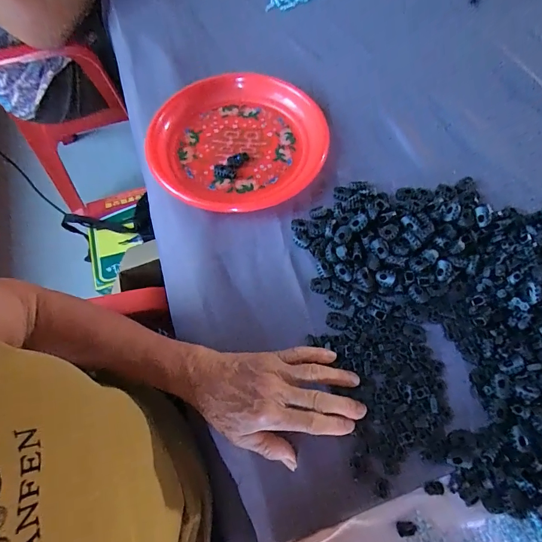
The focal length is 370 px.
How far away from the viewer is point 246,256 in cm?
43.0

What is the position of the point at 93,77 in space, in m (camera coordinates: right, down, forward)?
(-0.401, -0.437, 0.827)

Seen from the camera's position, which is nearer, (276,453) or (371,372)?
(276,453)

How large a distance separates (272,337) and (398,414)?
0.139 metres

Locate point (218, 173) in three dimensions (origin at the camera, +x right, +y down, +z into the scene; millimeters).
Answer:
(-68, -126, 471)

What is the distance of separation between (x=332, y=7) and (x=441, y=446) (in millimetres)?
685

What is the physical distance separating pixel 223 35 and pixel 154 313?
2.767 feet

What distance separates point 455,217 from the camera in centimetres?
39.7

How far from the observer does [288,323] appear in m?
0.389

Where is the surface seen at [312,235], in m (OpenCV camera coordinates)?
(0.047, -0.041, 0.418)

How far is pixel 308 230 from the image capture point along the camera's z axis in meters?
0.425

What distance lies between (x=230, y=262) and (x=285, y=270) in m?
0.066

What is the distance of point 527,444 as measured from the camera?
1.015ft

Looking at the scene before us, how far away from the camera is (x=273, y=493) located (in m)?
0.326

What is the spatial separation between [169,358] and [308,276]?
16.9 cm

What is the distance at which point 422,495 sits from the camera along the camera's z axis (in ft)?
1.038

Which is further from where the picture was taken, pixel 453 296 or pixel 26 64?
pixel 26 64

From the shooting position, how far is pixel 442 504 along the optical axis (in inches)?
12.31

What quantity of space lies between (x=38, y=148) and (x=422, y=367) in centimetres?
116.7

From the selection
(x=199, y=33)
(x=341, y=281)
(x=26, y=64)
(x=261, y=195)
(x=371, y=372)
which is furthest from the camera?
(x=199, y=33)

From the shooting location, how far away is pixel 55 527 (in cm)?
19.8

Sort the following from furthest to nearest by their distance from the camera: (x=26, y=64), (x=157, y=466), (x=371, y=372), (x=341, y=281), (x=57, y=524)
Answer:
1. (x=26, y=64)
2. (x=341, y=281)
3. (x=371, y=372)
4. (x=157, y=466)
5. (x=57, y=524)

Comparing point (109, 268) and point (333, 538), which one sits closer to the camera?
point (333, 538)
